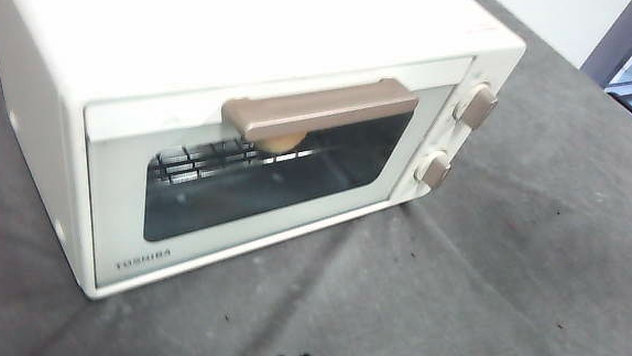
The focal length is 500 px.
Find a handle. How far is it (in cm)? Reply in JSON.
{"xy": [301, 112], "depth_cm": 29.0}
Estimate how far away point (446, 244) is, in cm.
54.6
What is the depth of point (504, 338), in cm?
48.6
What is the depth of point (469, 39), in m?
0.384
